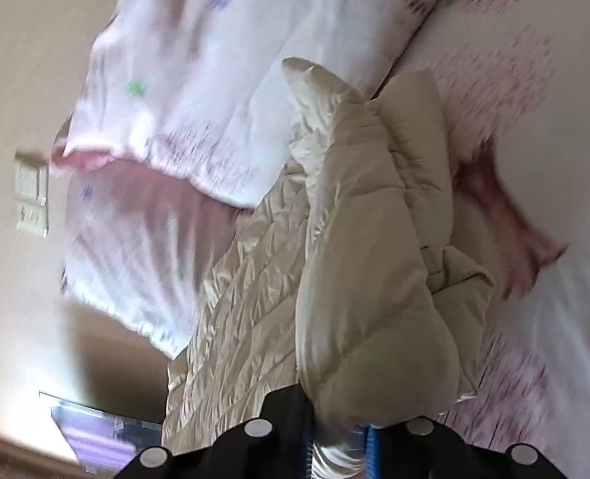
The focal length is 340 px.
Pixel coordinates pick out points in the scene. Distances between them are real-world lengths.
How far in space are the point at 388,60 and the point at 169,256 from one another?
39.4 cm

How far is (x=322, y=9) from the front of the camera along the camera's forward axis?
0.238m

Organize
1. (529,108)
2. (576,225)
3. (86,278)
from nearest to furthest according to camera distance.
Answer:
(576,225), (529,108), (86,278)

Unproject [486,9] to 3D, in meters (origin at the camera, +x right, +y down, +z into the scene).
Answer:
(0.144, -0.195, 0.201)

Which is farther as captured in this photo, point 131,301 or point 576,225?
point 131,301

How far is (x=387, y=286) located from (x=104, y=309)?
69.6 centimetres

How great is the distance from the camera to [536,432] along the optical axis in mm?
94

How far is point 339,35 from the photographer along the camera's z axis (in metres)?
0.257

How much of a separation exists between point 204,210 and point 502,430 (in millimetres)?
446

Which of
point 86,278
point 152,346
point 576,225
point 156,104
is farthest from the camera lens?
point 152,346

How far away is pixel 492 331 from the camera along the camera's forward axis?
135 mm

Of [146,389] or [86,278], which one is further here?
[146,389]

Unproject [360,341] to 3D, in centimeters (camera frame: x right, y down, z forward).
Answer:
(1.7, 2.7, 8.7)

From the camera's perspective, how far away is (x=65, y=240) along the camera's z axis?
51.9 cm

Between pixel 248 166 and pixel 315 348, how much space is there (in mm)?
316

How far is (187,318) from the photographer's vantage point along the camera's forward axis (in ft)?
1.782

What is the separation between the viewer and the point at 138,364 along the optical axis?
2.955 feet

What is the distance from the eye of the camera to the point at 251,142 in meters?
0.355

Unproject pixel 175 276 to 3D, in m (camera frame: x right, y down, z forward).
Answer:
(-0.186, 0.053, 0.507)

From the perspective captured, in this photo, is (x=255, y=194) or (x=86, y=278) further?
(x=86, y=278)

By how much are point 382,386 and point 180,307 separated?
50.9 centimetres

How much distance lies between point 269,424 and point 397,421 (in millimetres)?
33

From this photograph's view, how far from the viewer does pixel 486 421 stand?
4.67 inches
